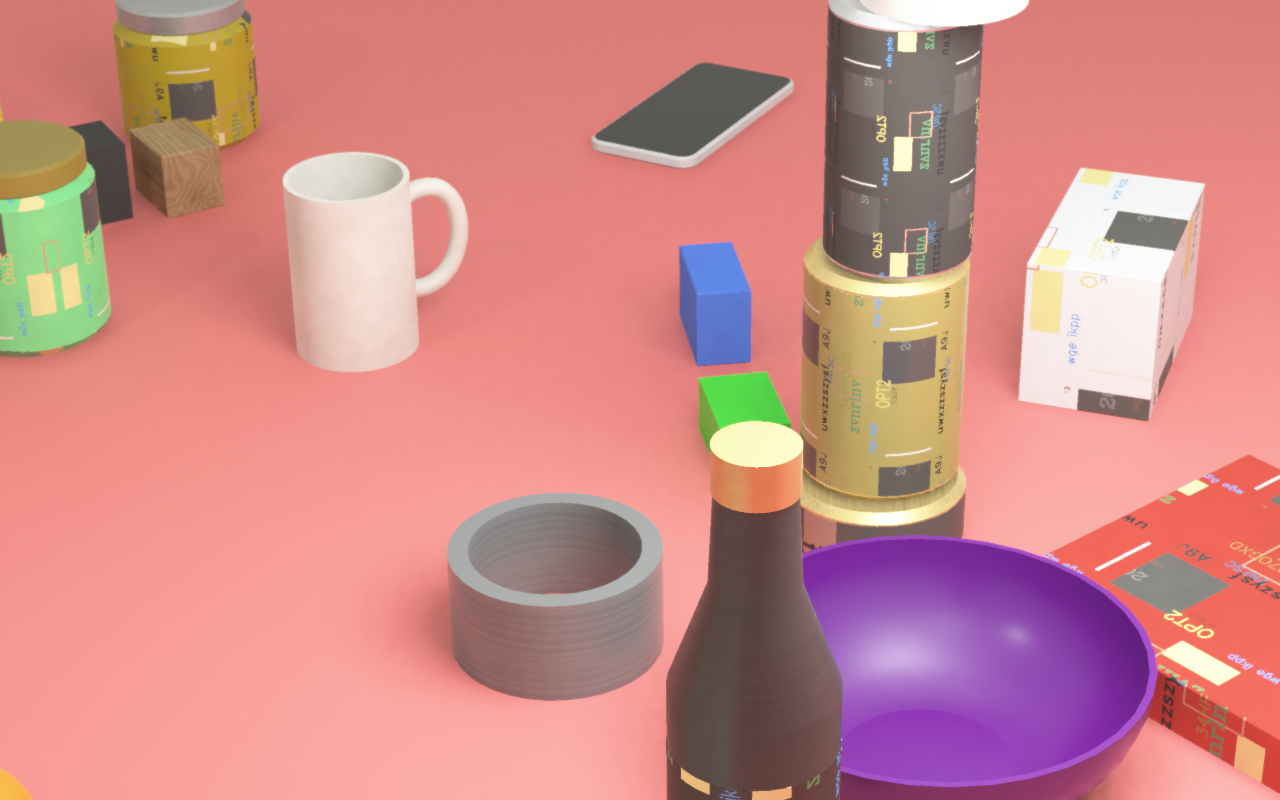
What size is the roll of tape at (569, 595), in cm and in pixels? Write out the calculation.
Real size: about 9.2 cm
Endpoints: (449, 598), (662, 594)
Size in the image = sqrt((662 - 449)^2 + (598 - 594)^2) = 213 px
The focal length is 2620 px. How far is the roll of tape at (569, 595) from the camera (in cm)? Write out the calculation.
Distance = focal length * real size / size in the image = 2620 * 9.2 / 213 = 113.2 cm
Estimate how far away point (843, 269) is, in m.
1.152
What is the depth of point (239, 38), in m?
1.626
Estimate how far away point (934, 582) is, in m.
1.126
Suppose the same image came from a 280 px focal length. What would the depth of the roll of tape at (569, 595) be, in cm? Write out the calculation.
Distance = focal length * real size / size in the image = 280 * 9.2 / 213 = 12.1 cm
